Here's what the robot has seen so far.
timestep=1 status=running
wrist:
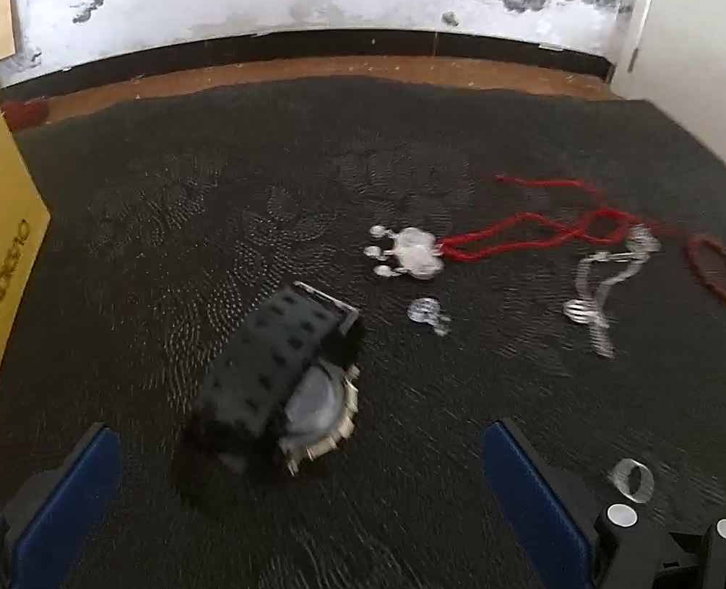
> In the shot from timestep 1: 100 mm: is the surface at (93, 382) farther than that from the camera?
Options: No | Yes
Yes
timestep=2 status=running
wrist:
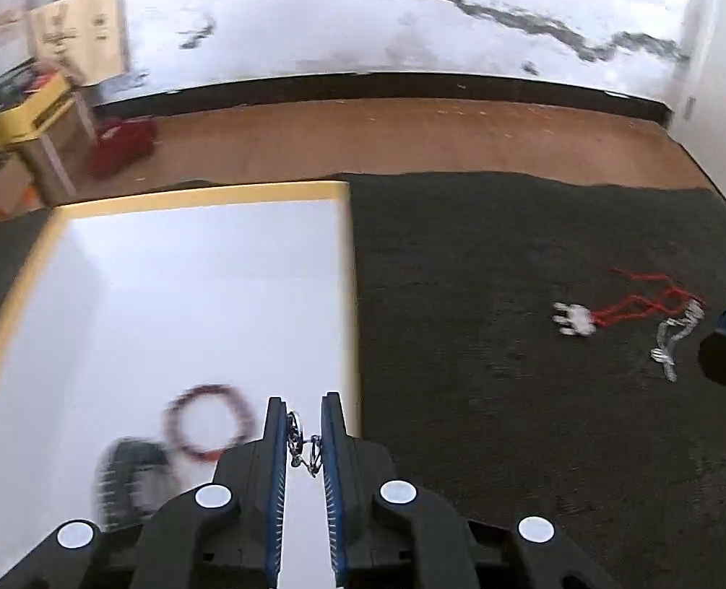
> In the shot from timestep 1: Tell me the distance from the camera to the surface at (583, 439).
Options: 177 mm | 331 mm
177 mm
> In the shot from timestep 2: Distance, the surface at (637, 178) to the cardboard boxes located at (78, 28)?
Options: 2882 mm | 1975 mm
1975 mm
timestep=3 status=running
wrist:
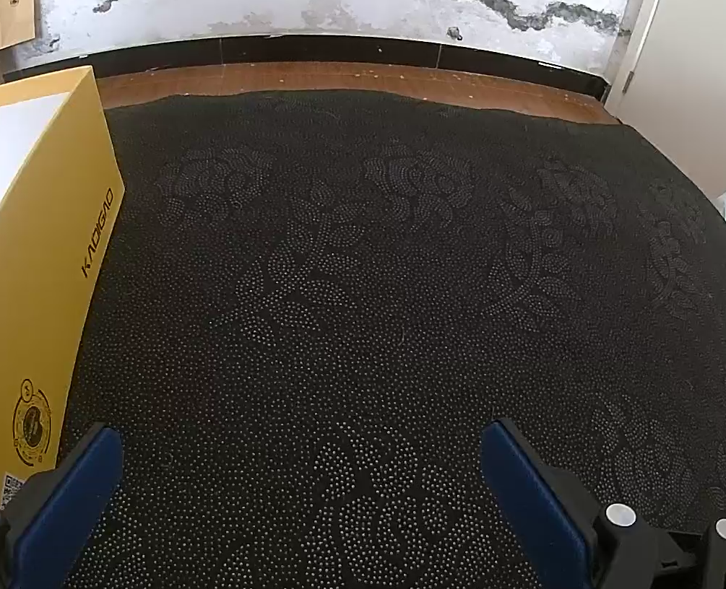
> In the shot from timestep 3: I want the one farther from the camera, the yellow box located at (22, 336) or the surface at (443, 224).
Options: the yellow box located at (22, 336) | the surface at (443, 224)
the surface at (443, 224)
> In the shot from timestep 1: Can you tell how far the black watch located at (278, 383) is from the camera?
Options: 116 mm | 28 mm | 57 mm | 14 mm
116 mm
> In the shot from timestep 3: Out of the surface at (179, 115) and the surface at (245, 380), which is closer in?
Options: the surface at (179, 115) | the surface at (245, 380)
the surface at (245, 380)
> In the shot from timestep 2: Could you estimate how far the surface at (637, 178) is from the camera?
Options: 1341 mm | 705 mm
1341 mm
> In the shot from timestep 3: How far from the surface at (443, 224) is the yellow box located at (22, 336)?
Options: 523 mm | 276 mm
276 mm
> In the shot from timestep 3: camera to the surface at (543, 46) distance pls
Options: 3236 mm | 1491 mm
1491 mm
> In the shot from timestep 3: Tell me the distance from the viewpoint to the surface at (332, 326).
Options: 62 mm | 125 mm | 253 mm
253 mm
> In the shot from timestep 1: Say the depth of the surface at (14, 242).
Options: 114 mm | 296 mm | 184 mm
184 mm
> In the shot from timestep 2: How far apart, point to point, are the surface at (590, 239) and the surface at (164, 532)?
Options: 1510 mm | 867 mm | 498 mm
498 mm
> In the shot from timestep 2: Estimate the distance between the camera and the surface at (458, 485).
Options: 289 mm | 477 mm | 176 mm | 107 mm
289 mm
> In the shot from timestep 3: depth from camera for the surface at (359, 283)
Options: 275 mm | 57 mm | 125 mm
275 mm
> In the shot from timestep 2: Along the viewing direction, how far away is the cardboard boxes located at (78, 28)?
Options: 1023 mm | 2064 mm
1023 mm
